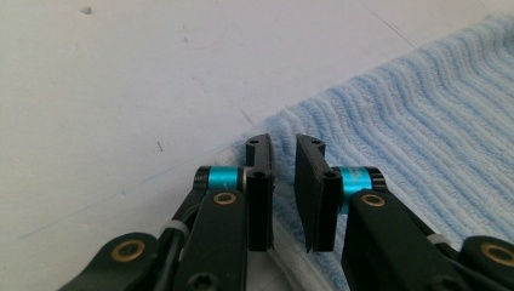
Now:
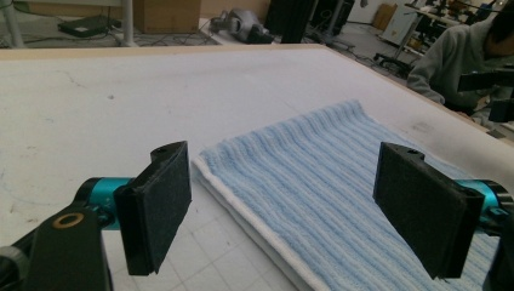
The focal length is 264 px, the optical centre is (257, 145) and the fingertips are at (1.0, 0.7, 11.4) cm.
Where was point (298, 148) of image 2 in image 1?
[415, 122]
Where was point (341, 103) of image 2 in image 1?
[486, 23]
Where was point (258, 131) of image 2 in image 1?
[345, 90]
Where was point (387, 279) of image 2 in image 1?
out of view
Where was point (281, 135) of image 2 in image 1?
[386, 97]
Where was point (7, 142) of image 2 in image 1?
out of view
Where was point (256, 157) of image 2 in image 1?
[338, 147]
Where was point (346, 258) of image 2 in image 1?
out of view
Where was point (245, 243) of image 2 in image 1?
out of view
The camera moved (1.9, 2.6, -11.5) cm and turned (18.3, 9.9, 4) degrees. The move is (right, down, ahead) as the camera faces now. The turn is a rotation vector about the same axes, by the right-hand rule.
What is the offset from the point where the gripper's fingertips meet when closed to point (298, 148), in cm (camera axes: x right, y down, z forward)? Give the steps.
In image 1: (415, 122)
Lens distortion: small
With the camera's turn undone = (415, 122) rotated by (-18.3, -9.9, -4) degrees = (361, 197)
Parallax in x = 361 - 298 = 63 px
Pixels from centre = 361 - 257 = 104 px
Depth = (focal length × move right - pixels from centre × move ahead) / parallax = (264 × 1.9 - 104 × (-11.5)) / 63 = (501.6 - (-1196)) / 63 = 1697.6 / 63 = 26.9 cm
Right of the camera = (x - centre x) × depth / focal length = (298 - 257) × 26.9 / 264 = 4.2 cm
Down from the camera = (y - centre y) × depth / focal length = (148 - 145) × 26.9 / 264 = 0.3 cm
From the fingertips = (right, down, depth) - fingertips = (4.2, 0.3, 26.9) - (1.0, 0.7, 11.4) = (3.2, -0.4, 15.5) cm
Would the fingertips close on that exact spot? no
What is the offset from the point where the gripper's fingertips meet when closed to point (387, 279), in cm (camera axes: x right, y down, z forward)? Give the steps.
In image 1: out of view, so can't triangulate
Estimated depth ≈ 17.6 cm
Right of the camera = (x - centre x) × depth / focal length = (387 - 257) × 17.6 / 264 = 8.7 cm
Down from the camera = (y - centre y) × depth / focal length = (279 - 145) × 17.6 / 264 = 8.9 cm
From the fingertips = (right, down, depth) - fingertips = (8.7, 8.9, 17.6) - (1.0, 0.7, 11.4) = (7.7, 8.2, 6.2) cm
Would the fingertips close on that exact spot? no
